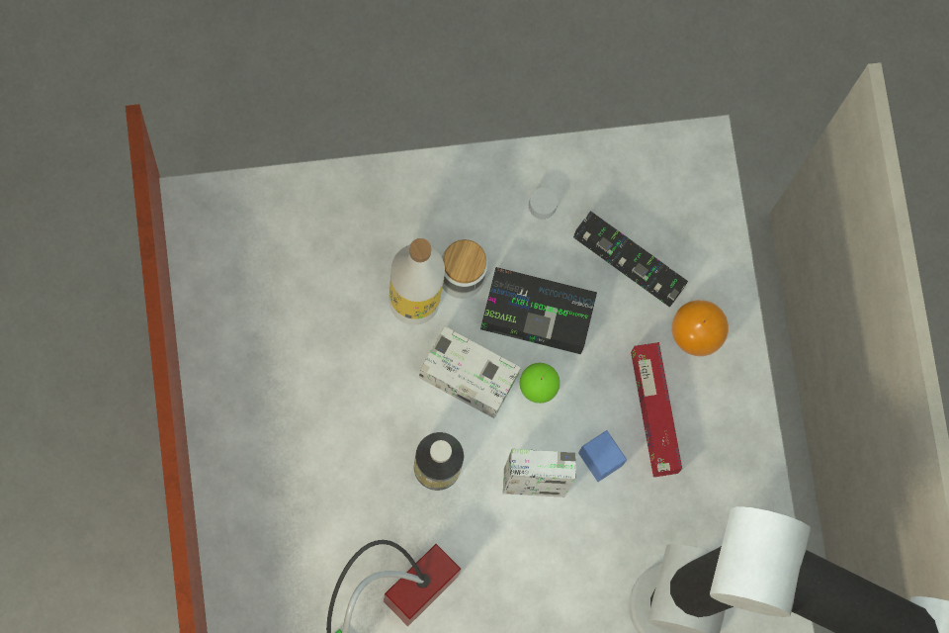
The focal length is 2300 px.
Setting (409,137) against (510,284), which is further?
(409,137)

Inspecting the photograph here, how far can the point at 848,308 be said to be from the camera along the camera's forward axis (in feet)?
12.118

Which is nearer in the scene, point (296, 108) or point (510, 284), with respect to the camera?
point (510, 284)

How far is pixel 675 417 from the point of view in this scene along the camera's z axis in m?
3.411

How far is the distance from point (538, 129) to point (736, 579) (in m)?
1.642

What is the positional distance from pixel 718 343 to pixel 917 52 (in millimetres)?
1157

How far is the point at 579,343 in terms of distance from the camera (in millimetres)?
3376

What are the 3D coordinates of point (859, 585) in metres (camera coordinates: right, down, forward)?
(0.467, 0.326, 2.790)

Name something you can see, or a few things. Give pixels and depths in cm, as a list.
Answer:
- bottle (438, 461): 323.6 cm
- block (602, 456): 332.9 cm

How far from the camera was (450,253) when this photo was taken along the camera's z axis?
334.4 centimetres

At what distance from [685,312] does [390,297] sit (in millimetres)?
433

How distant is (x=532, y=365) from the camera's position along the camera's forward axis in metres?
3.375

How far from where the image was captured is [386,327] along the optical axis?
3418 mm

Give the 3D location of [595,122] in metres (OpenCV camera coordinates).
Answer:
(0.223, -0.357, 4.229)

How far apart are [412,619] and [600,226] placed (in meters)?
0.648

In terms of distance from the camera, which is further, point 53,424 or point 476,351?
point 53,424

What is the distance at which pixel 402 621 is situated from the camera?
3.319m

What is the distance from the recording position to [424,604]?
3223 mm
